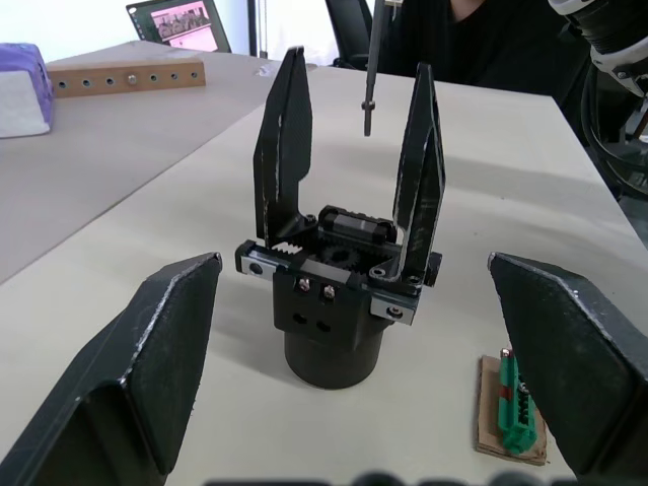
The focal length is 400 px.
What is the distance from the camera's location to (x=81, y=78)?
50.7 centimetres

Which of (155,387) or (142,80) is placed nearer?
(155,387)

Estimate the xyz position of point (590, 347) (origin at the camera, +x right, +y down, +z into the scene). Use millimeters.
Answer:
(44, 17, 65)

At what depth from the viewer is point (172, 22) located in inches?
37.75

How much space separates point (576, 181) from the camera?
1.278 ft

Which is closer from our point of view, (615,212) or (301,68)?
(301,68)

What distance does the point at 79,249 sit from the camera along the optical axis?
27.4cm

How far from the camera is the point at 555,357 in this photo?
2.93 inches

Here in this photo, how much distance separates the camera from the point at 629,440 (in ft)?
0.20

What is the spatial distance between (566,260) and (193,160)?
1.081 feet

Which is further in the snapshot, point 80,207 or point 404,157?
point 80,207

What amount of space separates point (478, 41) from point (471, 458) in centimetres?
90.9

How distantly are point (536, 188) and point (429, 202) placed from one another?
0.29 metres

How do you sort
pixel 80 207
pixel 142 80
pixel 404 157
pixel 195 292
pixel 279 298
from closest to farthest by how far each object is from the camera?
pixel 195 292 < pixel 404 157 < pixel 279 298 < pixel 80 207 < pixel 142 80

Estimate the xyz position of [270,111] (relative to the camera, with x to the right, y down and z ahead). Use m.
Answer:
(-0.019, -0.047, 0.143)

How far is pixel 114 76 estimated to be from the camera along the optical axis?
0.52 meters

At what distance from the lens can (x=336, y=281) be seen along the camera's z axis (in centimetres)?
15.1

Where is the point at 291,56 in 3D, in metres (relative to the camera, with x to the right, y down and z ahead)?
(-0.011, -0.064, 0.138)

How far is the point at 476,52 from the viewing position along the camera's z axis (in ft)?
2.85

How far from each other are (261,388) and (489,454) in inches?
4.05

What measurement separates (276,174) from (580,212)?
302 millimetres

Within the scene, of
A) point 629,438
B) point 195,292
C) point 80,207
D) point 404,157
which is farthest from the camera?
point 80,207
